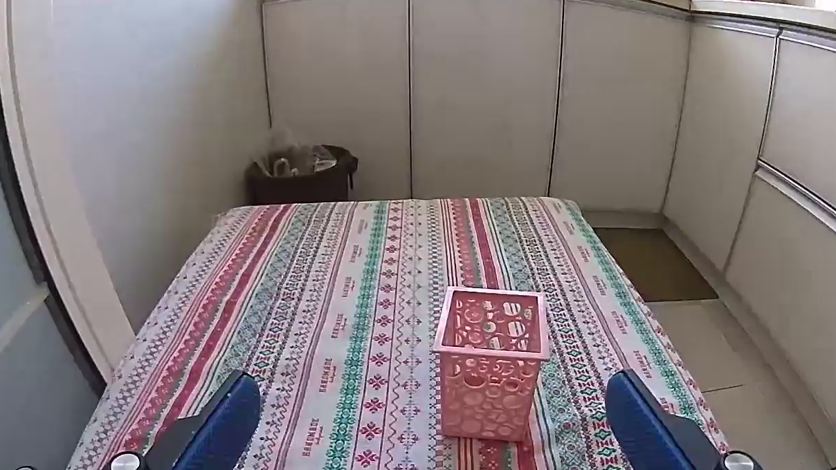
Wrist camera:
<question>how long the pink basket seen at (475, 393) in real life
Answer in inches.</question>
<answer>Best guess, 4.6 inches.</answer>
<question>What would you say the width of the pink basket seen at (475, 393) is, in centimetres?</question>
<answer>Looks like 6.7 centimetres.</answer>
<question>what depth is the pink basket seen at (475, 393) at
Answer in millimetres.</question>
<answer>About 289 millimetres.</answer>
